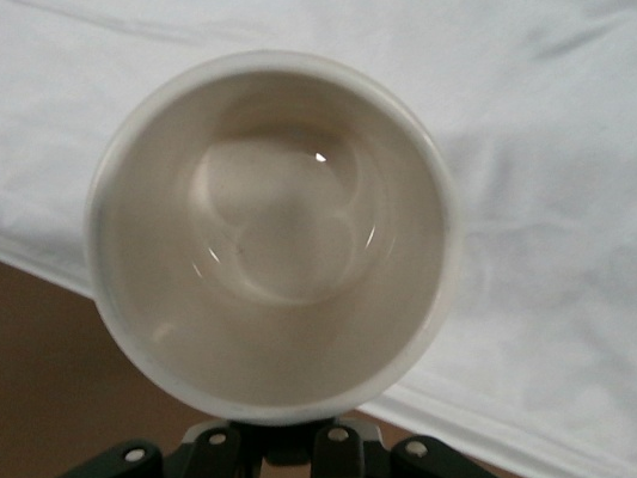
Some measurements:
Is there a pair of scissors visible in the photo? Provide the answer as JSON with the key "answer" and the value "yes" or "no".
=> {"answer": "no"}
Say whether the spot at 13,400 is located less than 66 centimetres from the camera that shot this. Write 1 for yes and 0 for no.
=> 1
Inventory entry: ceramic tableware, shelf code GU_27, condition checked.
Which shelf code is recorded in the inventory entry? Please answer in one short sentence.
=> The recorded shelf code is GU_27.
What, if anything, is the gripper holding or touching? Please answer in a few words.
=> A white cup
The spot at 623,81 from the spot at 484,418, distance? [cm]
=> 26.1 centimetres
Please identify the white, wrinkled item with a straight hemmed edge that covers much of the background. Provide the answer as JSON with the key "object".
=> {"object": "cloth"}
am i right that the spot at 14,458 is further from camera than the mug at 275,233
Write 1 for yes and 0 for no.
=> 1
